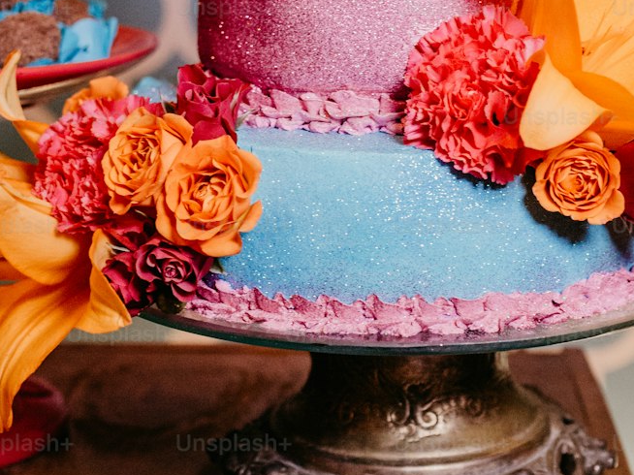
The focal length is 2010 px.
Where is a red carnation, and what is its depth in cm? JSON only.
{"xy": [474, 93], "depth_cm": 90.6}
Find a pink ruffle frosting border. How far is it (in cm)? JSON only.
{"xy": [448, 309], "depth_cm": 92.5}
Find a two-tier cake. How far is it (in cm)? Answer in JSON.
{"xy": [434, 39], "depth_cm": 93.5}
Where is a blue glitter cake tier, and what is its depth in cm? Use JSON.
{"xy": [404, 227], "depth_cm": 92.2}
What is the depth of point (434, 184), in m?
0.92
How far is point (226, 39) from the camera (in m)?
0.99
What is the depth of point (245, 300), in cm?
94.3
